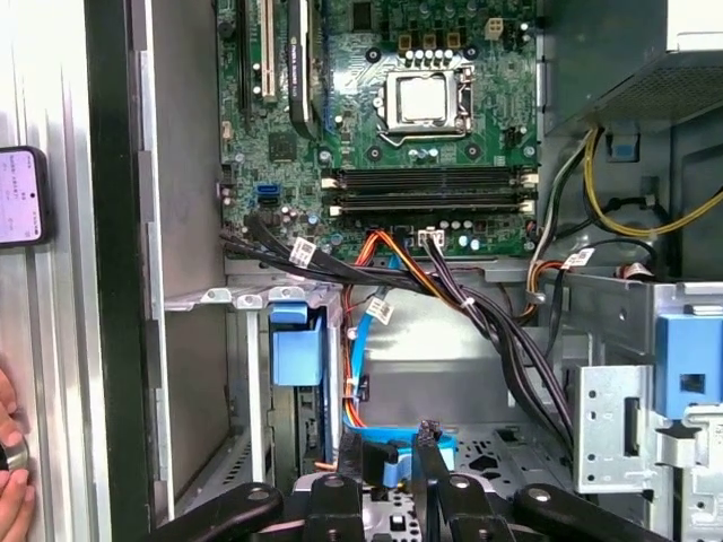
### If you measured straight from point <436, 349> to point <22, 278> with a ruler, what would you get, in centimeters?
I get 36 cm.

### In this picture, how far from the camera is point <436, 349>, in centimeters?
Close to 37 cm.

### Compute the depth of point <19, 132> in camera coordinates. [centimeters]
Its depth is about 37 cm.

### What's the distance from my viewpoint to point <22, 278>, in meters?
About 0.38 m from the camera.

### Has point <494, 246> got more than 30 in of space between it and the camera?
No.

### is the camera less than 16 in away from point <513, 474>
Yes.

